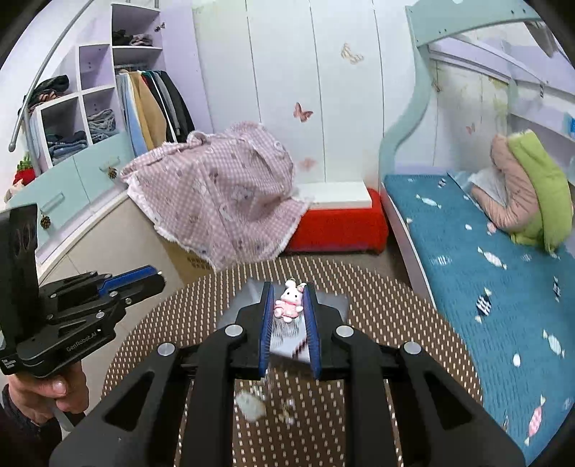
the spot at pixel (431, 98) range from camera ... 39.4 inches
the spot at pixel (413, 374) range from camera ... 1.9 inches
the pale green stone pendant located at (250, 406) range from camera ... 8.0 inches
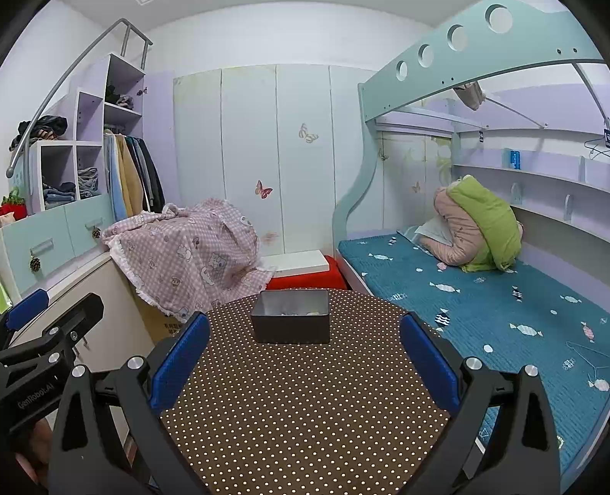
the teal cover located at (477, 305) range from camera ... 33.5 inches
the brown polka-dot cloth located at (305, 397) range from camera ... 11.8 inches
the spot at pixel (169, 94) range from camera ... 48.2 inches
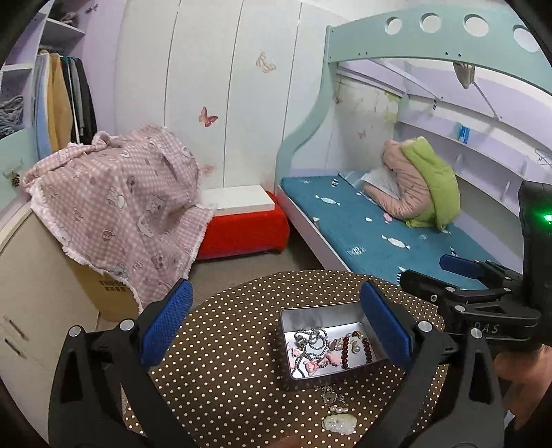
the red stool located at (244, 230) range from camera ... 49.2 inches
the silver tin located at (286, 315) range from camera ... 9.7 inches
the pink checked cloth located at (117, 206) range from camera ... 20.6 inches
